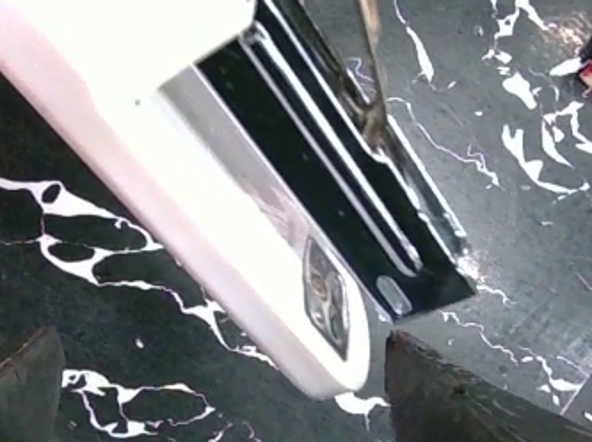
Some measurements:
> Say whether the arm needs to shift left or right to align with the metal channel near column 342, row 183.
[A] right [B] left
[A] right
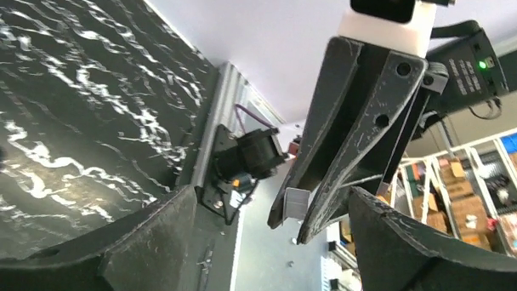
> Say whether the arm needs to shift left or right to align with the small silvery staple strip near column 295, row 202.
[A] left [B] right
[B] right
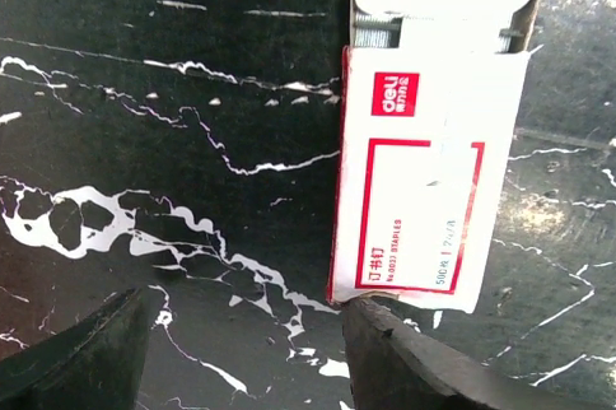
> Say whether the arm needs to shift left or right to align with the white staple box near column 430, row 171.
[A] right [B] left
[A] right
